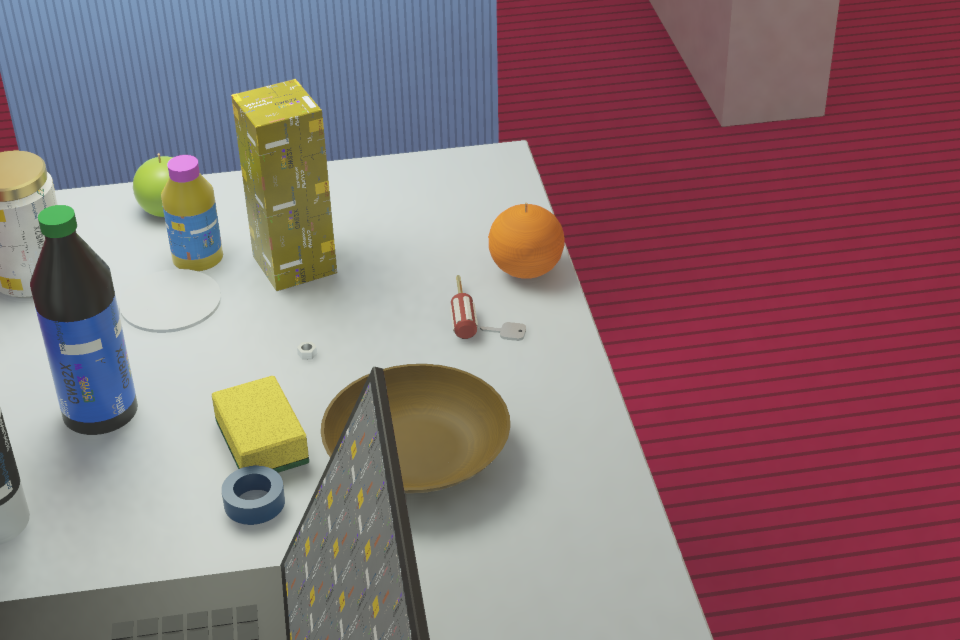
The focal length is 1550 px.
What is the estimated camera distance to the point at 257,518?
1.29m

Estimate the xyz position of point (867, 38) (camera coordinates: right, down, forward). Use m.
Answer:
(0.811, -0.589, 3.252)

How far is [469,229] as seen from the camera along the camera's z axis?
5.353 feet

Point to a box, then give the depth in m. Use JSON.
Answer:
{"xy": [285, 183], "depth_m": 1.484}

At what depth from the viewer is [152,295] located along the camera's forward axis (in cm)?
154.4

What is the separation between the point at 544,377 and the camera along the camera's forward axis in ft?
4.72

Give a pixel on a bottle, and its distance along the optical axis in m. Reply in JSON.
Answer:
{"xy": [81, 328], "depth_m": 1.316}

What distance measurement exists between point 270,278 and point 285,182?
4.67 inches

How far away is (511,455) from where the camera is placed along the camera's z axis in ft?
4.45

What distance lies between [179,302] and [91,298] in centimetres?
23.1

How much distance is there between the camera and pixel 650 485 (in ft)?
4.34

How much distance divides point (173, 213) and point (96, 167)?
19.15 inches

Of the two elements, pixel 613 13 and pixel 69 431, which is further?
pixel 613 13

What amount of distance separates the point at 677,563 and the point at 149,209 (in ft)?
2.33

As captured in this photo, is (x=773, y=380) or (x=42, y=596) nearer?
(x=42, y=596)

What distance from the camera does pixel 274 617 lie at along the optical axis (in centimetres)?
119.9

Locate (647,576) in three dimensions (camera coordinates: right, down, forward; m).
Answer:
(0.134, 0.205, 1.240)

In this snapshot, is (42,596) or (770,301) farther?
(770,301)

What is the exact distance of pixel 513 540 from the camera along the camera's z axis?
1.27m
